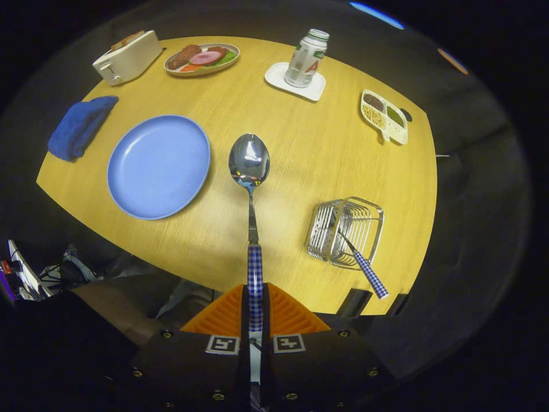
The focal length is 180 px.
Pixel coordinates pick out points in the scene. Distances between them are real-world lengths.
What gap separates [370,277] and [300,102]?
1.307ft

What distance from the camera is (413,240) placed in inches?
13.54

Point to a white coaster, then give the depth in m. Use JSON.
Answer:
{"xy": [277, 75], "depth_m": 0.340}

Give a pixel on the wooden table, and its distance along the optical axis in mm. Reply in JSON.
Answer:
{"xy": [287, 148], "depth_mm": 323}

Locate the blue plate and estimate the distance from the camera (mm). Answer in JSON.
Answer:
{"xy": [159, 166], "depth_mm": 277}

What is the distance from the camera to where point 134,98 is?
284mm

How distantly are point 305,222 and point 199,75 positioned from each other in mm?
478

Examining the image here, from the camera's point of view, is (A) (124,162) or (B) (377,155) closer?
(A) (124,162)

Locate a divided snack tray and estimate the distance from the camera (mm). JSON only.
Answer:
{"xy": [384, 115], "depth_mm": 355}

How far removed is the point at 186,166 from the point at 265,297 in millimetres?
272

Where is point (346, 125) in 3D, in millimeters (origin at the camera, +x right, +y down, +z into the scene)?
(166, -205, 352)

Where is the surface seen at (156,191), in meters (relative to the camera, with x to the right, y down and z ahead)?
(-0.203, -0.029, 0.272)

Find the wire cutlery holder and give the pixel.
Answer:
(347, 231)

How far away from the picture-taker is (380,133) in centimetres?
36.6

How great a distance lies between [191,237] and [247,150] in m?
0.207

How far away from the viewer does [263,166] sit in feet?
0.511

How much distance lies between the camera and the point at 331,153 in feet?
1.100

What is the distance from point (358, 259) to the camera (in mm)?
219

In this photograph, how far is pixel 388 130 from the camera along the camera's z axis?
354mm

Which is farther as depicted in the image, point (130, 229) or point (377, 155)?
point (377, 155)

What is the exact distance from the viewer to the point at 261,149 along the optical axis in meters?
0.154

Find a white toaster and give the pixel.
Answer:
(127,58)
